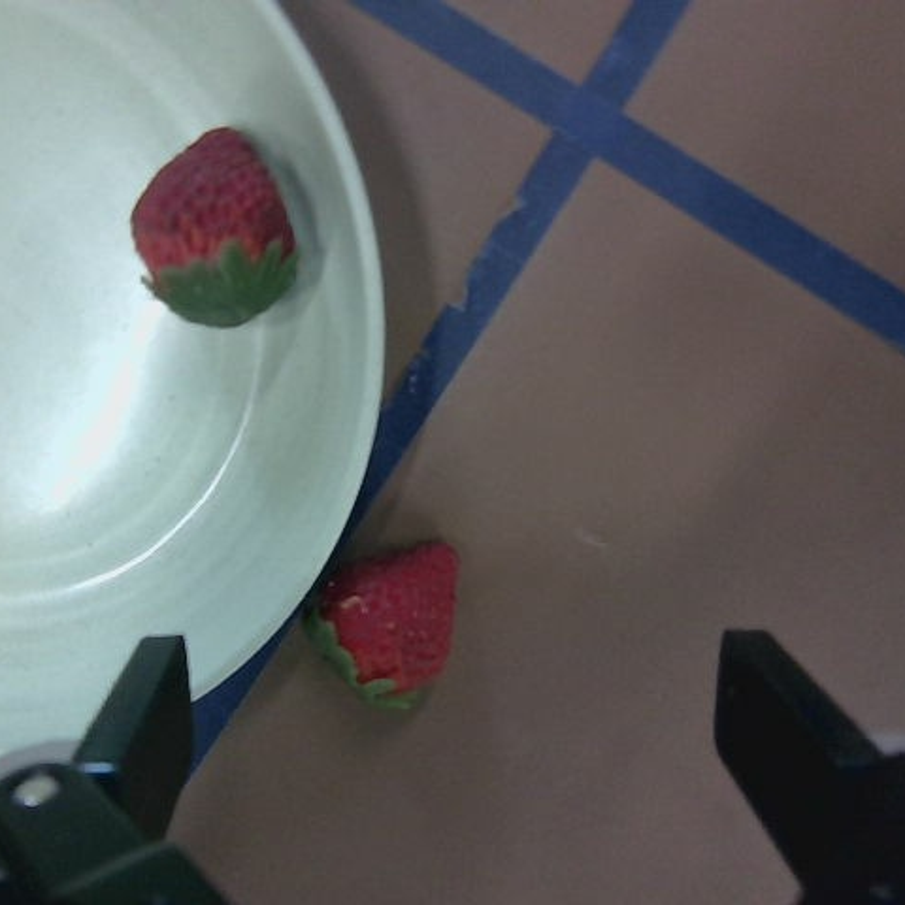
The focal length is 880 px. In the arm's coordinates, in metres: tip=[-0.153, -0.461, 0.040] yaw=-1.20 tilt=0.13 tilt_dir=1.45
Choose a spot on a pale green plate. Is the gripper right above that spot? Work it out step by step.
Pale green plate: at (51, 474)
Going straight down, the gripper lands at: (460, 606)
Error right in the image ≈ -0.093 m
Error up in the image ≈ 0.028 m
Image right, in the arm's axes = (cos(yaw), sin(yaw)) = (cos(-1.20), sin(-1.20)) = (0.362, -0.932)
Image up, in the arm's axes = (-sin(yaw), cos(yaw)) = (0.932, 0.362)
Move = error right × image right + error up × image up = -0.093 × (0.362, -0.932) + 0.028 × (0.932, 0.362) = (-0.008, 0.097) m
Goal = tip + move = (-0.153, -0.461) + (-0.008, 0.097) = (-0.161, -0.364) m
Length of the move = √((-0.008)² + 0.097²) = 0.097 m
Lined up (within 0.02 m)? 0.097 ≥ 0.02, so no
